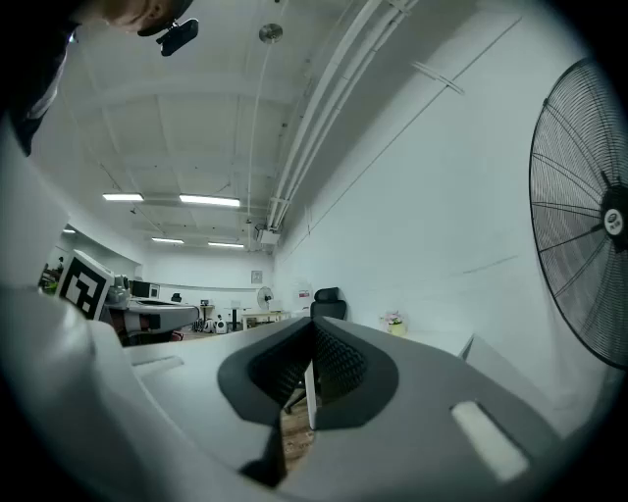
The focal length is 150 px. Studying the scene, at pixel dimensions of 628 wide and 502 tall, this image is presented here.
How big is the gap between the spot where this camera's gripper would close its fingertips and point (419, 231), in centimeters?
97.6

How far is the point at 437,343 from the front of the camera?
51.9 centimetres

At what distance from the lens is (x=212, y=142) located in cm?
206.9

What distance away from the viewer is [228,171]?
2.65 metres

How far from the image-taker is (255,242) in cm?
526.0

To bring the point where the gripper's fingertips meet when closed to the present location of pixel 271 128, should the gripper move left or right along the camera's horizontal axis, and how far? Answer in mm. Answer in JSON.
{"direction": "left", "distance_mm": 754}

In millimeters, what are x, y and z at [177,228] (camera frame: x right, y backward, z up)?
(-4784, -4028, 615)

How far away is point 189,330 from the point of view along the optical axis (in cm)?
324.0

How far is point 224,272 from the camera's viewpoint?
16.975ft

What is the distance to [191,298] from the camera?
4450 mm

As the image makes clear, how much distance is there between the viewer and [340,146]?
1.73 metres

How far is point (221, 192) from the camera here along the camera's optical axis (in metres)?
3.13

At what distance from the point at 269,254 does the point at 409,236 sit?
5.76 metres

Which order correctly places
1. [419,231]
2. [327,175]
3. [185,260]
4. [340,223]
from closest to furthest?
[419,231], [340,223], [327,175], [185,260]

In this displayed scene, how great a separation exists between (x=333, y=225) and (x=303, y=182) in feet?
5.50

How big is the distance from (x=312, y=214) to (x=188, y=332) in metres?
4.77

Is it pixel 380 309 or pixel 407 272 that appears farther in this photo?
pixel 380 309

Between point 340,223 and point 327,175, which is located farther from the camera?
point 327,175

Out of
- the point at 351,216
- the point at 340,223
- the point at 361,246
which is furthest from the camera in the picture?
the point at 340,223

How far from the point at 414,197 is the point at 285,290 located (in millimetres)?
3682

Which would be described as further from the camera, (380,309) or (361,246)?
(361,246)

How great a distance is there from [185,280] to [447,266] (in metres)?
6.93

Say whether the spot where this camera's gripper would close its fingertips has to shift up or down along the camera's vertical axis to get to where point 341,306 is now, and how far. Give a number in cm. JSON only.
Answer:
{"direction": "down", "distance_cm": 54.5}

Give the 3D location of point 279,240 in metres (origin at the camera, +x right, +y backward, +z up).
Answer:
(-1.234, -4.972, 0.204)

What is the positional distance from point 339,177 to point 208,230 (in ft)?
15.78

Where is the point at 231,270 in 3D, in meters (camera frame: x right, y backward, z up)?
(-3.275, -5.290, -0.914)

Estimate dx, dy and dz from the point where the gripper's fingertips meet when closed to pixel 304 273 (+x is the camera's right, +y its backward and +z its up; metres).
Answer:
(-0.184, -2.515, -0.419)
